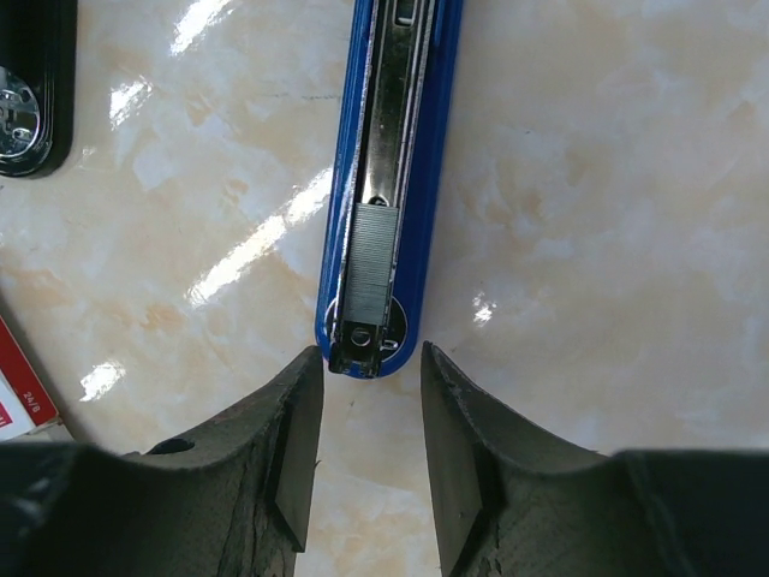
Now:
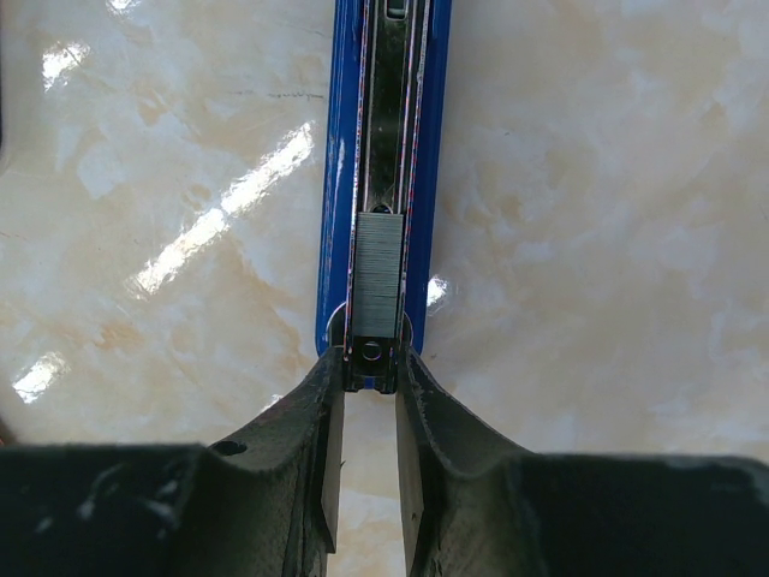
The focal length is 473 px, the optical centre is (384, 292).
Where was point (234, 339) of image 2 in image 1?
[264, 325]
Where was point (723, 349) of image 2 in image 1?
[758, 356]
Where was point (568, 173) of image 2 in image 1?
[589, 171]
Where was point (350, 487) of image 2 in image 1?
[369, 477]
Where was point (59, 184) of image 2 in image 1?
[117, 178]
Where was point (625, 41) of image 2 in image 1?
[647, 42]
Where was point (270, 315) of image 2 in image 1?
[298, 303]
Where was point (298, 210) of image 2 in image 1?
[326, 204]
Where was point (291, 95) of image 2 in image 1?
[323, 97]
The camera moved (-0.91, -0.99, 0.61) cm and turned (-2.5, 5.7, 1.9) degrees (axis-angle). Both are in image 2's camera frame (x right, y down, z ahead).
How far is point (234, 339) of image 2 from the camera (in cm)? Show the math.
In image 1: (264, 325)
Lens distortion: small
Corrected for the turn = (264, 325) rotated by (2.5, -5.7, -1.9) degrees = (214, 310)
Disparity in y = 310 − 339 = -29 px
Pixels from centre = 310 − 292 = 18 px
Depth = (focal length × move down − pixels from centre × move ahead) / disparity = (473 × (-0.99) − 18 × 0.61) / (-29) = (-468.27 − 10.98) / (-29) = -479.25 / (-29) = 16.5 cm
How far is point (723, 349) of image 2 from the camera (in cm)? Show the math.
In image 1: (758, 356)
Lens distortion: small
Corrected for the turn = (758, 356) rotated by (2.5, -5.7, -1.9) degrees = (687, 321)
Disparity in x = 687 − 723 = -36 px
Pixels from centre = 687 − 384 = 303 px
Depth = (focal length × move right − pixels from centre × move ahead) / disparity = (473 × (-0.91) − 303 × 0.61) / (-36) = (-430.43 − 184.83) / (-36) = -615.26 / (-36) = 17.1 cm
